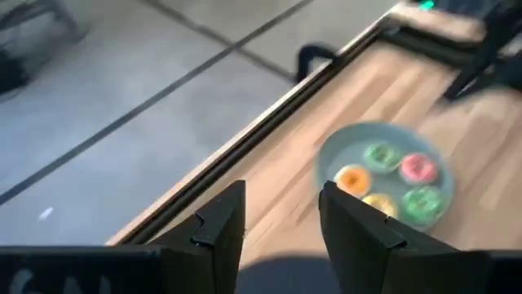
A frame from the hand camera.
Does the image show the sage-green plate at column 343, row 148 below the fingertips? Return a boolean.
False
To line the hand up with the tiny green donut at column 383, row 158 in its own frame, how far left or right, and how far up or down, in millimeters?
177 to the right; 97 down
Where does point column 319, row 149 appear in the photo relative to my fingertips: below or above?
Above
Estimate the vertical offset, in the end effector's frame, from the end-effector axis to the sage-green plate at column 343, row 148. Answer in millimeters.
87 down
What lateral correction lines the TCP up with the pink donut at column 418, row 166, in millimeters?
216 to the right
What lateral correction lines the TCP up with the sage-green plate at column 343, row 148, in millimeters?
118 to the right
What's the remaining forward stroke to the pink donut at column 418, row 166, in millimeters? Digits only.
257
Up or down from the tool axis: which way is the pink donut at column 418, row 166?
down
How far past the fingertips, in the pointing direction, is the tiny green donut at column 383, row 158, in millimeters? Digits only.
284
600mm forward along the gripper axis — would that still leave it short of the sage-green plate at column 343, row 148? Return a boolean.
False
